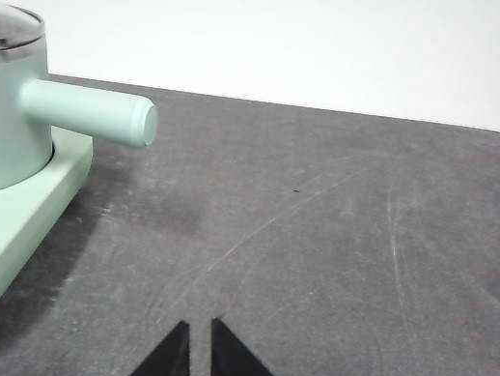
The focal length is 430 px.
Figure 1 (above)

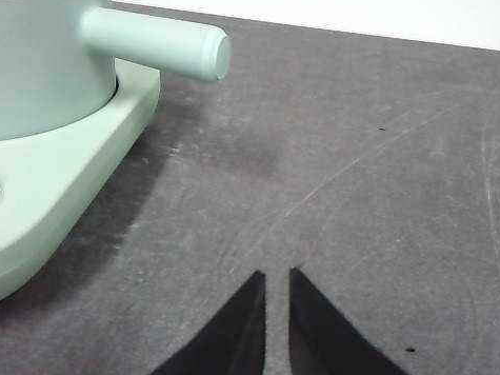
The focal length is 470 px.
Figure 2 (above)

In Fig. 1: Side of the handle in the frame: left.
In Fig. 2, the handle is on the left.
